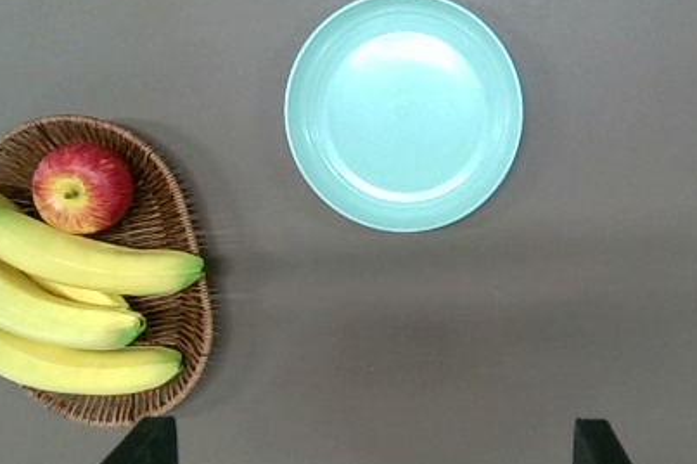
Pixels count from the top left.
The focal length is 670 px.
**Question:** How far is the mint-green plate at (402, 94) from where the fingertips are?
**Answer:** approx. 42.5 centimeters

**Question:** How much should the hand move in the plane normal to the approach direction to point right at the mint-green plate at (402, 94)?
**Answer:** left by 0.6 centimeters and up by 9.8 centimeters

